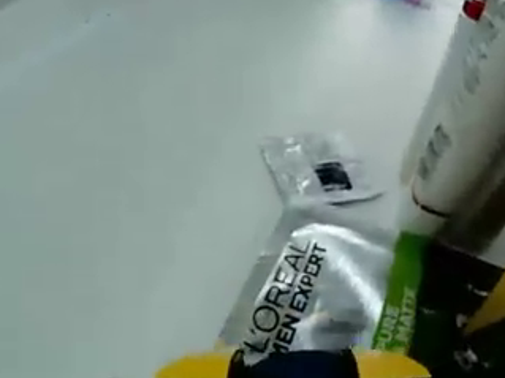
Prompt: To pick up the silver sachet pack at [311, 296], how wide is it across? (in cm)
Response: 6.6 cm

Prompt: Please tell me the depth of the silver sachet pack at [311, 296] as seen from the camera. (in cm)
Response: 15.4 cm

